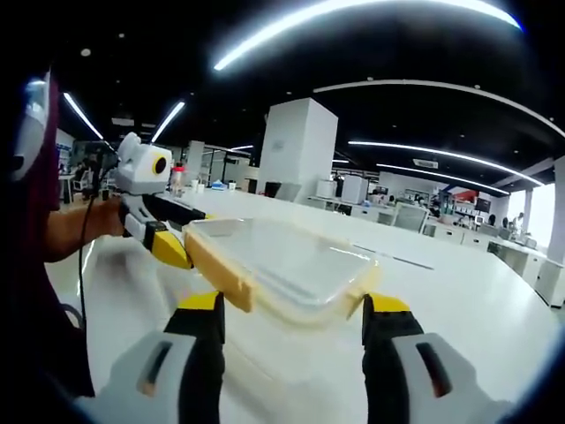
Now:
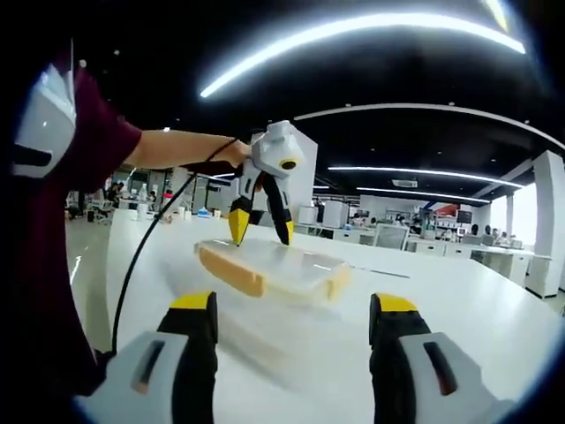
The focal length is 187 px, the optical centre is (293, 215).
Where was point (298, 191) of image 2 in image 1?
[317, 165]
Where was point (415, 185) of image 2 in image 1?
[435, 166]
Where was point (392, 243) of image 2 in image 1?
[411, 224]
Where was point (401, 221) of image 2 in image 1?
[419, 201]
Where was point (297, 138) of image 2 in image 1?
[316, 110]
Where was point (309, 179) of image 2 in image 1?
[328, 153]
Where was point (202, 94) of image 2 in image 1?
[216, 67]
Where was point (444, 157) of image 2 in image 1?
[466, 141]
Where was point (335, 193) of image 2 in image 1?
[354, 167]
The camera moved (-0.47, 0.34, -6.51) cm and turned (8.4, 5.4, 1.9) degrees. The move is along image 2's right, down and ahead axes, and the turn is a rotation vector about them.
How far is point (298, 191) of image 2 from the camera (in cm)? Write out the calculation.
Same point in image 1: (317, 165)
Lens distortion: small
With the camera's turn undone = (317, 165) rotated by (-8.4, -5.4, -1.9) degrees = (298, 193)
Parallax in y = 193 − 191 = 2 px, too small to triangulate
Depth ≈ 363.7 cm
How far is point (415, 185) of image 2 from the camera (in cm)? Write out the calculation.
Same point in image 1: (435, 166)
Lens distortion: too large to triangulate
Depth ≈ 480.3 cm
